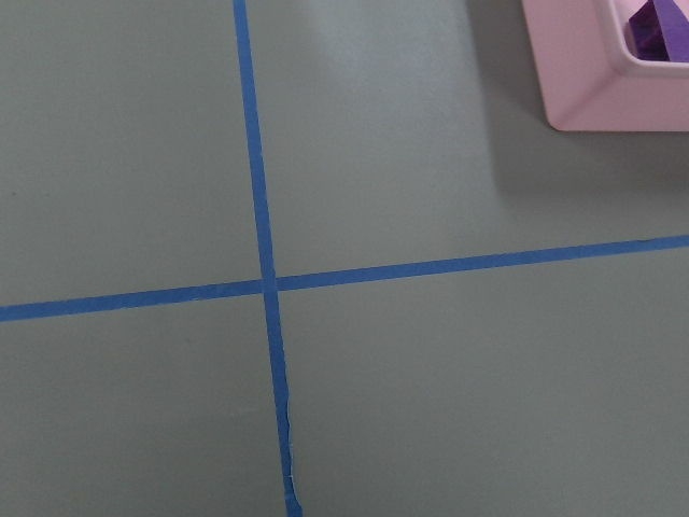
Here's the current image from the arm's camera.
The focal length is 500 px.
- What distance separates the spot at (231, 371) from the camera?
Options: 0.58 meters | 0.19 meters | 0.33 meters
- 0.33 meters
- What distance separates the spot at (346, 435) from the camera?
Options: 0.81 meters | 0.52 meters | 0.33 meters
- 0.33 meters
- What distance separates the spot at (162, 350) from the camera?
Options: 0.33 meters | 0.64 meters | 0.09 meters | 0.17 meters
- 0.33 meters
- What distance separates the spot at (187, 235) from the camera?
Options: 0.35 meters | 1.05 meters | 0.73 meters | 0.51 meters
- 0.35 meters
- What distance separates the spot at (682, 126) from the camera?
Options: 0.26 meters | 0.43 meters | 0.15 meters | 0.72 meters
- 0.43 meters
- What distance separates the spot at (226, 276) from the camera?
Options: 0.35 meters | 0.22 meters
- 0.35 meters
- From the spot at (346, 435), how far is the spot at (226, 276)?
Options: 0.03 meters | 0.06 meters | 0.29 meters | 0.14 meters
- 0.14 meters
